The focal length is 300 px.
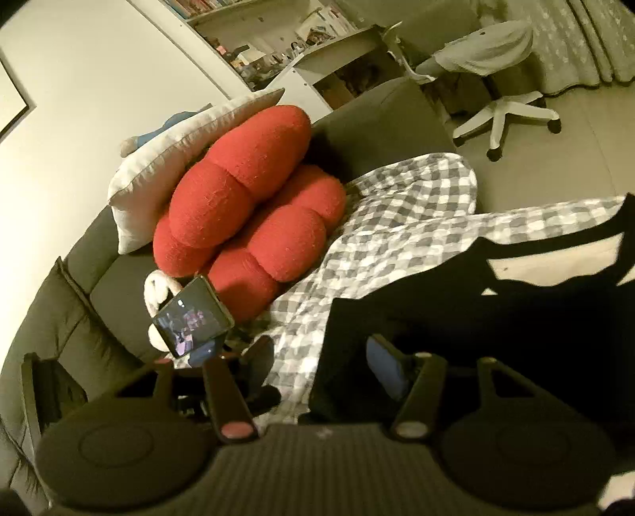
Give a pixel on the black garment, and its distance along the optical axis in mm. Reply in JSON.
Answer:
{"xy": [497, 318], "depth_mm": 175}

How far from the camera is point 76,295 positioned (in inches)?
23.53

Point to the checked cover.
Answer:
(397, 222)

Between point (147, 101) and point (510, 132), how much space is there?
1593 millimetres

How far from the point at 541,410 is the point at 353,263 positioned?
0.338 meters

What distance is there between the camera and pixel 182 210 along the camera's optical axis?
387mm

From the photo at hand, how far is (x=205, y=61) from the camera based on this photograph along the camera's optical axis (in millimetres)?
983

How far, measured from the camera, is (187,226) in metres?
0.389

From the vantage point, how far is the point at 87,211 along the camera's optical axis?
2.554ft

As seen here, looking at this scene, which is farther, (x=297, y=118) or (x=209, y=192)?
(x=297, y=118)

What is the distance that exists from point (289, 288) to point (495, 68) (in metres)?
1.026

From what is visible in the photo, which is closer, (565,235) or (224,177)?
(565,235)

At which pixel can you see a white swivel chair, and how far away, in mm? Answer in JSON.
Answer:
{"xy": [497, 91], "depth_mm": 993}

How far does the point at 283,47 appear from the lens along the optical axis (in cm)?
133.3

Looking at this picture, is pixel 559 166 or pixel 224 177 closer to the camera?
pixel 224 177

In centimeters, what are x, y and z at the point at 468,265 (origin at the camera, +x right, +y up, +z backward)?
(11.9, 0.7, -22.4)

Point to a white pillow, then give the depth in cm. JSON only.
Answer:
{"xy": [174, 159], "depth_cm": 41.2}

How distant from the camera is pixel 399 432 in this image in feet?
0.179

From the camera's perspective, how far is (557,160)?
0.760 m

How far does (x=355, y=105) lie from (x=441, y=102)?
1.456 metres

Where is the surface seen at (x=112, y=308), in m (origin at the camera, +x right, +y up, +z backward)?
(-0.556, -0.090, -0.632)
